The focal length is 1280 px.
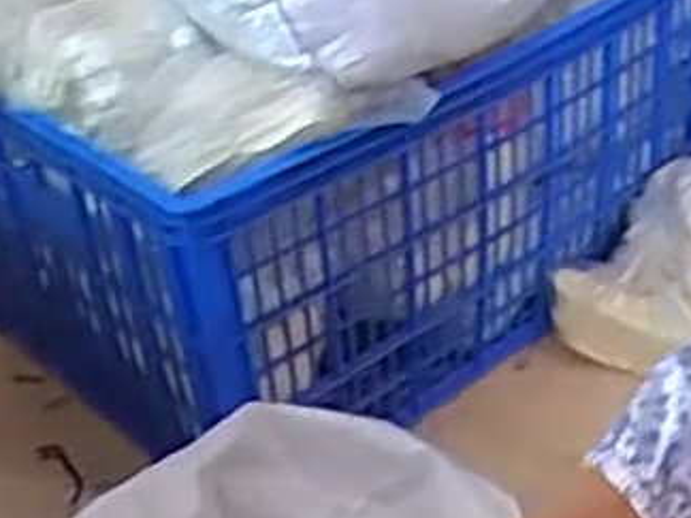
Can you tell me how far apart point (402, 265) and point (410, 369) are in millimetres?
177

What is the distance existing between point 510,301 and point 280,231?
1.543ft

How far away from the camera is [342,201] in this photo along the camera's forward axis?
150.4cm

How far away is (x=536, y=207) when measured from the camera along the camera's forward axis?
175.2 cm

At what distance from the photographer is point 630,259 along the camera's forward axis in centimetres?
181.7

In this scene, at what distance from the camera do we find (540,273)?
182.9cm

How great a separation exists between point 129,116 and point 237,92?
12.9cm

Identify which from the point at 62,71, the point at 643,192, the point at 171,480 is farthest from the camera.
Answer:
the point at 643,192

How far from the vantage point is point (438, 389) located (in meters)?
1.783

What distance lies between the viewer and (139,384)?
1.672 metres

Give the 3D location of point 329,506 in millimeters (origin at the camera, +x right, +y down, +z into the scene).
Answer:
(-17, 264, 1397)

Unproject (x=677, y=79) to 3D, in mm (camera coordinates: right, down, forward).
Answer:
(489, -263, 1862)

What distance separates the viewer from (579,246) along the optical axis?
1.858 m

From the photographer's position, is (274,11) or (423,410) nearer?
(274,11)

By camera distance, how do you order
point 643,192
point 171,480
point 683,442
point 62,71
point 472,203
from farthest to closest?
point 643,192
point 472,203
point 62,71
point 171,480
point 683,442

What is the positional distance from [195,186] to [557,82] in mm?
541

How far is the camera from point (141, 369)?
1.650m

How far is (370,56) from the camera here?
1426mm

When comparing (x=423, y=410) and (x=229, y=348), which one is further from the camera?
(x=423, y=410)

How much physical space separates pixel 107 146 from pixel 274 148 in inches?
7.60

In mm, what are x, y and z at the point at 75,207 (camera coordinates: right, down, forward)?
(-320, -62, 1539)

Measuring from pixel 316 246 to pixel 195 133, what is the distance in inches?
8.50
